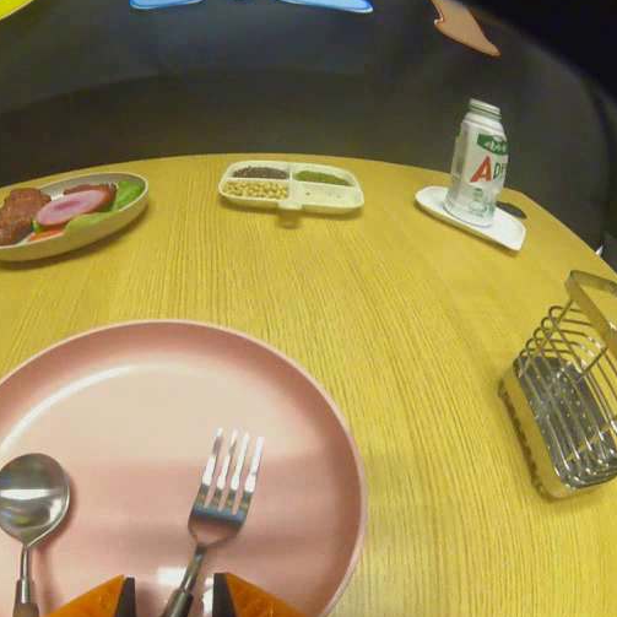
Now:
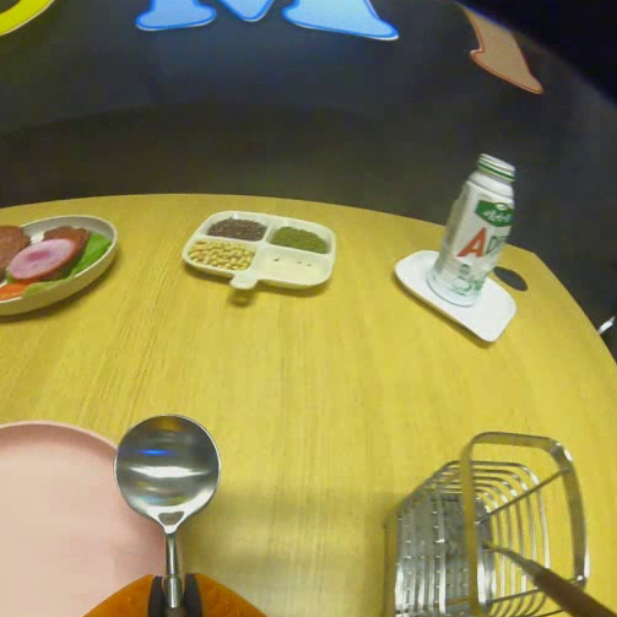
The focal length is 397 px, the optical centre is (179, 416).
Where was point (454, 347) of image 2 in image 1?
[488, 255]
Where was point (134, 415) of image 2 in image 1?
[220, 318]
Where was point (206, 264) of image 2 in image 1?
[246, 196]
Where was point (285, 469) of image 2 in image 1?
[394, 352]
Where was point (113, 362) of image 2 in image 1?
[181, 279]
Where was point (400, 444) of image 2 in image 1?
[481, 329]
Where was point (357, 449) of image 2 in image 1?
[448, 333]
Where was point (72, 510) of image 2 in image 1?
[185, 416]
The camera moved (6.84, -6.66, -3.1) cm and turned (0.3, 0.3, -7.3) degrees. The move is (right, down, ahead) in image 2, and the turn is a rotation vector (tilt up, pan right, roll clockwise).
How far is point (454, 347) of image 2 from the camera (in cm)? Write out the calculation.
Same point in image 1: (488, 255)
Lens distortion: too large to triangulate
Estimated depth ≈ 30.4 cm
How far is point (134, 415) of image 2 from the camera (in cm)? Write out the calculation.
Same point in image 1: (220, 318)
Lens distortion: too large to triangulate
Estimated depth ≈ 28.3 cm
